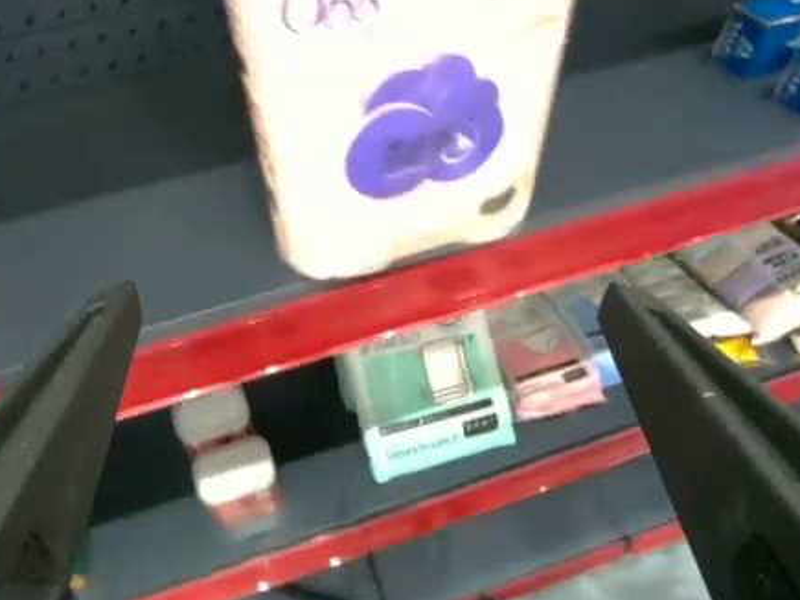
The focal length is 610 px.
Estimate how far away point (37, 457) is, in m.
0.08
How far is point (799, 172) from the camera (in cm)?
39.6
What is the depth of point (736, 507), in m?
0.09
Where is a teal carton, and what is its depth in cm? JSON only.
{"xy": [425, 396], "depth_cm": 68.0}
